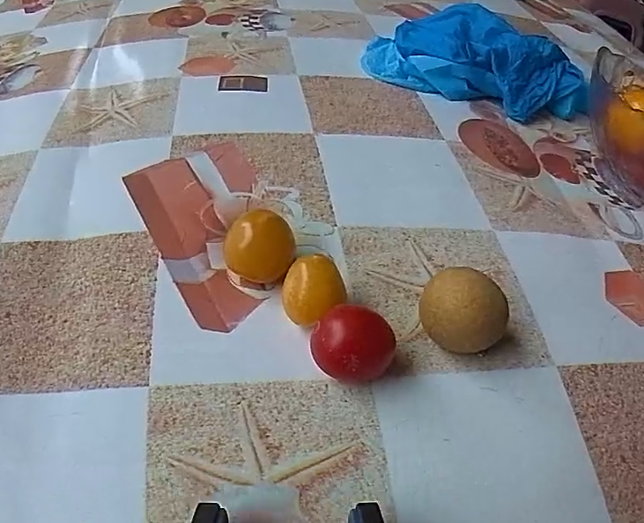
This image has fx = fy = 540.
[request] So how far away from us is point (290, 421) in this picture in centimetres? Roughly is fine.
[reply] Approx. 14 cm
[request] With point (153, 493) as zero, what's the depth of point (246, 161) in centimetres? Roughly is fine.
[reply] Approx. 10 cm
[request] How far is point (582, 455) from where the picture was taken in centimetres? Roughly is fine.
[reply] Approx. 14 cm
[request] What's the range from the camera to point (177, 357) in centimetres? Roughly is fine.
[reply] Approx. 15 cm
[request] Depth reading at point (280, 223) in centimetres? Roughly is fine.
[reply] Approx. 17 cm
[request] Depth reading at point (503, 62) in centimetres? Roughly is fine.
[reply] Approx. 28 cm
